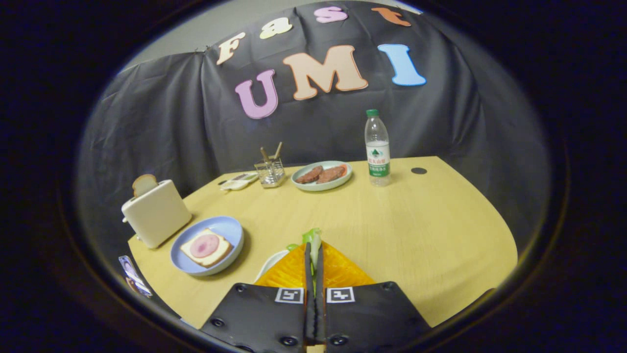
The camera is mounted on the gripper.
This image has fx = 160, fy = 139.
1. how far away is the light blue round plate at (228, 228) from the spot at (319, 188)
Give it in cm.
27 cm
2. In this image, is the spot at (310, 269) over 7.4 cm away from the camera?
Yes
3. From where this photo was taken, how far away is the spot at (273, 197)? Give it in cm.
48 cm
